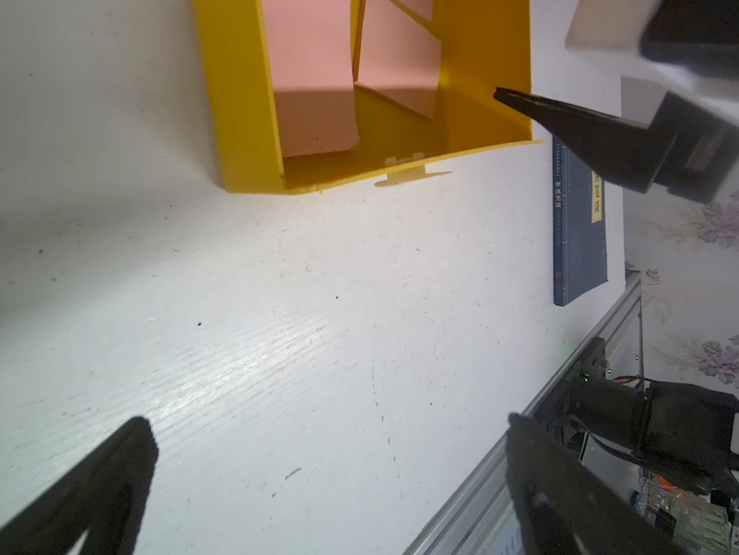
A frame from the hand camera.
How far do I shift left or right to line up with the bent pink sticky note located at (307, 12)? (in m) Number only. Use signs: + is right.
-0.016
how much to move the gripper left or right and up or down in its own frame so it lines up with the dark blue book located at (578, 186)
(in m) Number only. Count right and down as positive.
(0.280, 0.052)
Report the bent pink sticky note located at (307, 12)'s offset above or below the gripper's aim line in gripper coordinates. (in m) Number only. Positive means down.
-0.101
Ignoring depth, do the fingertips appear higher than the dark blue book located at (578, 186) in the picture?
no
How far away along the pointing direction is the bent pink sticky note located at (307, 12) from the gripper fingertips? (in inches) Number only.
6.1
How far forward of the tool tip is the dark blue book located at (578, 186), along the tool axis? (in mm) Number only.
330
